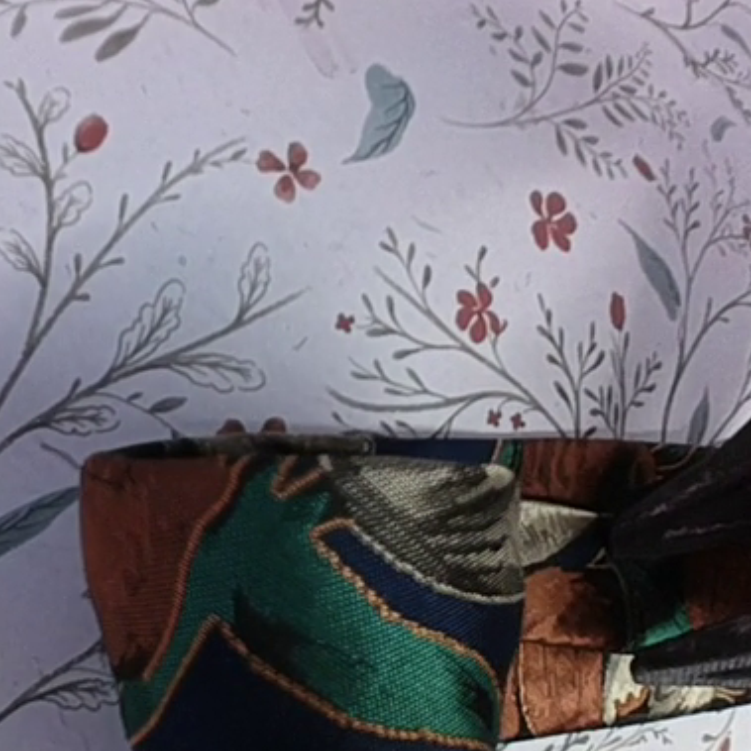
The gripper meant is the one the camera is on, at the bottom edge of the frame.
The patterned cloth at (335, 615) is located 53 mm from the end effector's fingertips.
